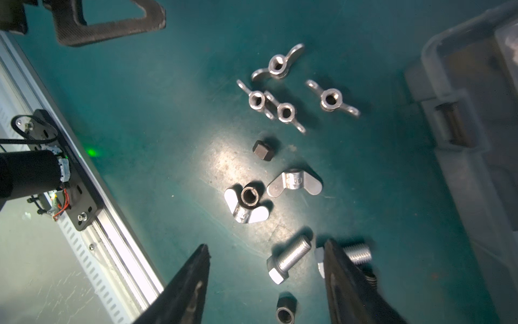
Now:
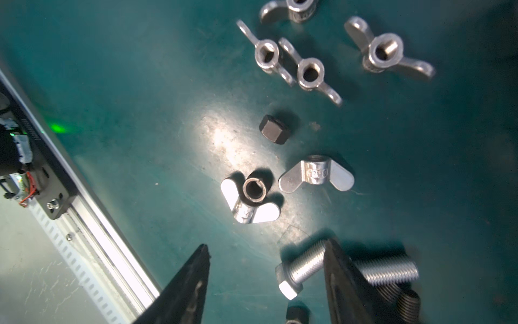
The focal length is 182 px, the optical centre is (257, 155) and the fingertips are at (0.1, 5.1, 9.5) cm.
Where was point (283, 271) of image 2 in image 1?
[272, 261]
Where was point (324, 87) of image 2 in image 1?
[294, 121]
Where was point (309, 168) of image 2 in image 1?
[288, 177]
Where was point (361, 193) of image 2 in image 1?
[328, 197]
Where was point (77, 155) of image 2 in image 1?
[107, 175]
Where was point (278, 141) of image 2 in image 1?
[266, 159]
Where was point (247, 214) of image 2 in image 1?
[244, 215]
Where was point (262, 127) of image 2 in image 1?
[254, 148]
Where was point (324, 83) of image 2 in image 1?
[294, 118]
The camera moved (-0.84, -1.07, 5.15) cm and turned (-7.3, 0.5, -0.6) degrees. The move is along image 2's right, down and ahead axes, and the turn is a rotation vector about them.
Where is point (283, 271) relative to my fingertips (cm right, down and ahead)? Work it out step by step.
Same point in image 1: (272, 261)
Lens distortion: small
With the camera's turn undone = (272, 261) rotated by (7.3, -0.5, 0.6) degrees = (269, 232)
Disparity in y = 232 - 271 = -39 px
Pixels from centre = 232 - 155 = 77 px
Depth = (focal length * move down - pixels from centre * move ahead) / disparity = (182 * (-1.07) - 77 * 5.15) / (-39) = (-194.74 - 396.55) / (-39) = -591.29 / (-39) = 15.2 cm
Right of the camera ≈ 2.1 cm
Down from the camera ≈ 9.0 cm
Offset = (right, down, depth) - fingertips = (2.1, 9.0, 15.2) - (0.1, 5.1, 9.5) = (2.0, 3.9, 5.7) cm
Between the fingers? no
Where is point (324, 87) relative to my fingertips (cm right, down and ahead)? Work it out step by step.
Same point in image 1: (294, 121)
Lens distortion: small
With the camera's turn undone = (294, 121) rotated by (7.3, -0.5, 0.6) degrees = (294, 97)
Disparity in x = 294 - 324 = -30 px
Pixels from centre = 294 - 257 = 37 px
Depth = (focal length * move right - pixels from centre * move ahead) / disparity = (182 * (-0.84) - 37 * 5.15) / (-30) = (-152.88 - 190.55) / (-30) = -343.43 / (-30) = 11.4 cm
Right of the camera ≈ 4.2 cm
Down from the camera ≈ -4.0 cm
Offset = (right, down, depth) - fingertips = (4.2, -4.0, 11.4) - (0.1, 5.1, 9.5) = (4.1, -9.1, 1.9) cm
Between the fingers? no
